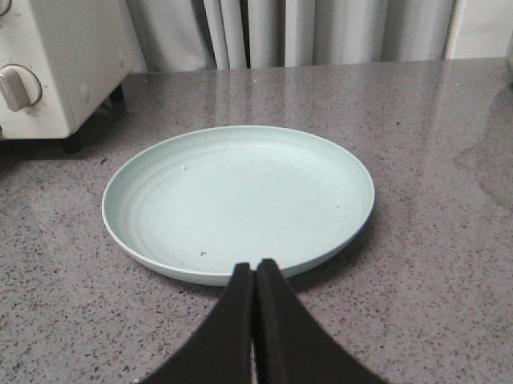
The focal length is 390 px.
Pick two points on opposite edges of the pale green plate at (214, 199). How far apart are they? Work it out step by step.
Physical size ≈ 18.9 cm
Opposite edges: (104, 221), (372, 186)
Size in the image = √((372 − 104)² + (221 − 186)²) = 270 px
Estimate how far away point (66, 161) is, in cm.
38.7
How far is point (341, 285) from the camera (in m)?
0.242
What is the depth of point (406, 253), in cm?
26.5
